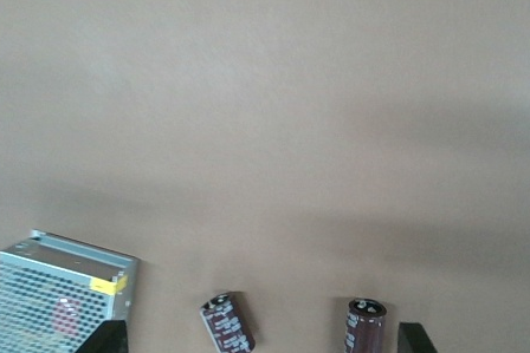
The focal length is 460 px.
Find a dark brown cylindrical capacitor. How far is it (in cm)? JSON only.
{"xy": [364, 325], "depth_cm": 34.3}
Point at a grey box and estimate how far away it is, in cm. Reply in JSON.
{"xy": [59, 286], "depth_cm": 36.0}
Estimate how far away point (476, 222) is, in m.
0.344
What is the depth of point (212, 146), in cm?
36.1
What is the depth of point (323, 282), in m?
0.368
